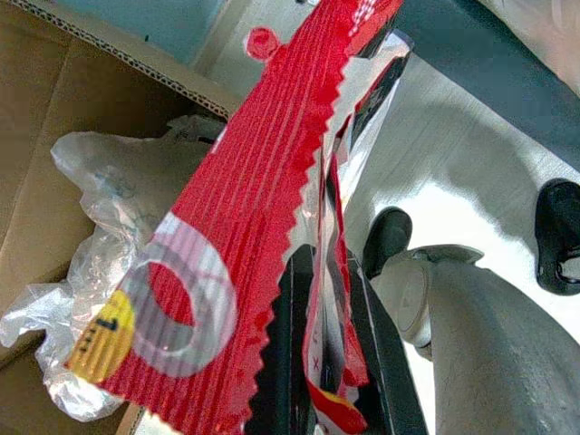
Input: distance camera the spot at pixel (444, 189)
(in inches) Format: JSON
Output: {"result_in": 24.2}
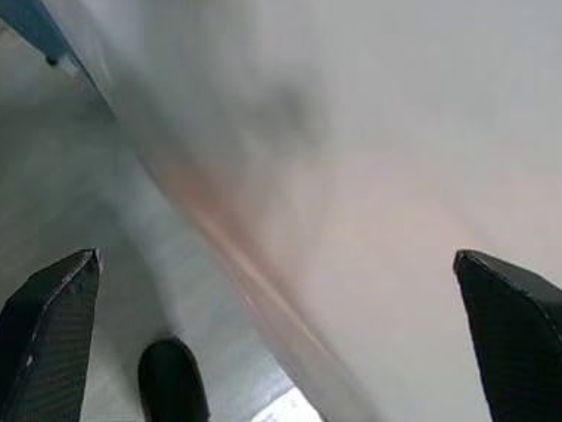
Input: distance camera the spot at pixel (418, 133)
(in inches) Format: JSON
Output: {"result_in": 10.5}
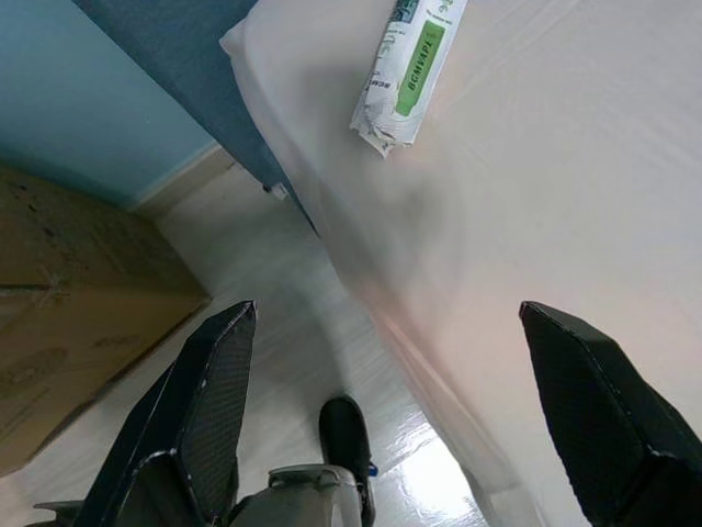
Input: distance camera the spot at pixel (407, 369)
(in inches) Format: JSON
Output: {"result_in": 12.3}
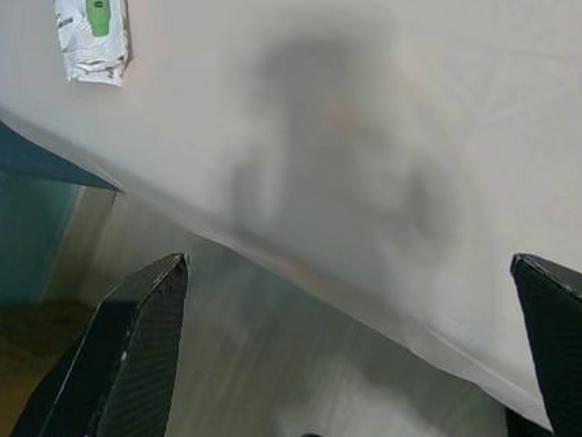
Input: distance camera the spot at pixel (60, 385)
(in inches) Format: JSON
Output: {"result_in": 2.9}
